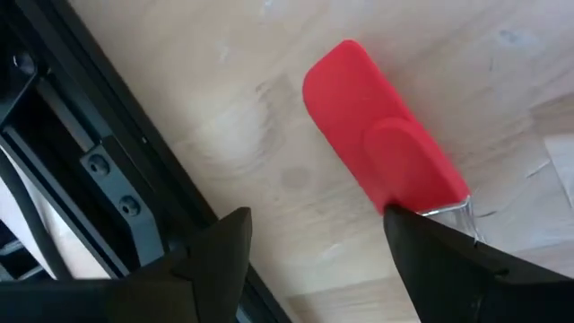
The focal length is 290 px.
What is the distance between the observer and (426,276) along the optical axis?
80mm

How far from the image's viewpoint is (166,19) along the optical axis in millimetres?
115

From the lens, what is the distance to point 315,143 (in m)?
0.118

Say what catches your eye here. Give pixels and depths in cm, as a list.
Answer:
- red-headed spatula (385, 152): 9.7 cm

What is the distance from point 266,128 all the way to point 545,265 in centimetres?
12.0

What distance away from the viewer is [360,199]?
0.402ft

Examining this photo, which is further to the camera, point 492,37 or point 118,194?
point 118,194

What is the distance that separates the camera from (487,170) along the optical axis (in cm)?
10.1

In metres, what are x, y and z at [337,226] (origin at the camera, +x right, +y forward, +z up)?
(0.022, 0.132, -0.028)

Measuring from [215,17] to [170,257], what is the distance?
88 mm

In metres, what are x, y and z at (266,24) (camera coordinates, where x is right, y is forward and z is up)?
(-0.008, 0.104, 0.050)

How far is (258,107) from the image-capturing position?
11.9 centimetres

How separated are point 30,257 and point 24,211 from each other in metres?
0.066

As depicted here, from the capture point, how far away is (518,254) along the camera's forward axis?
0.111 metres

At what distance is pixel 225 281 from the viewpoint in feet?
0.252

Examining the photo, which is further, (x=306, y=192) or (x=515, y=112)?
(x=306, y=192)
